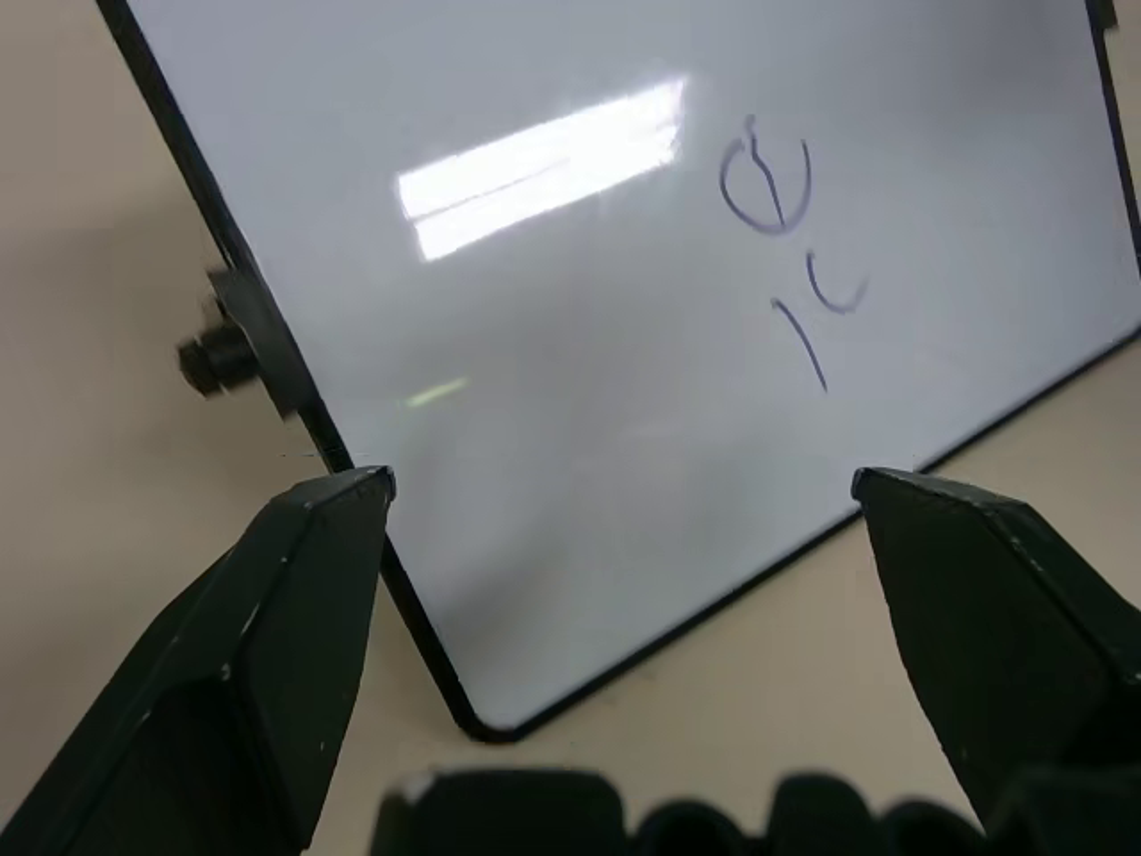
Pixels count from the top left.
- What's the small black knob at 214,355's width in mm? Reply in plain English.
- To grasp the small black knob at 214,355, the gripper must open about 14 millimetres.
